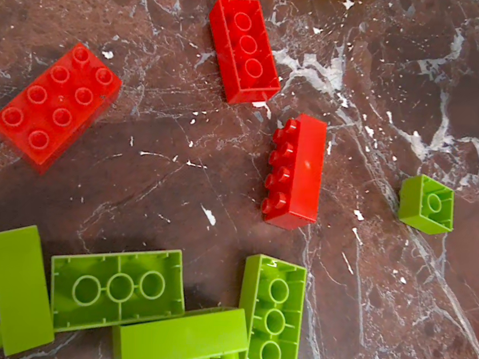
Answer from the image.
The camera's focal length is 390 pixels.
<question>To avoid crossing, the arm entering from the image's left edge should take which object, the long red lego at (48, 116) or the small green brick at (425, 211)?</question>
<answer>the long red lego</answer>
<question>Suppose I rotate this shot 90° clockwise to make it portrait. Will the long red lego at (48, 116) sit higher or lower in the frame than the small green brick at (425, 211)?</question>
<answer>higher</answer>
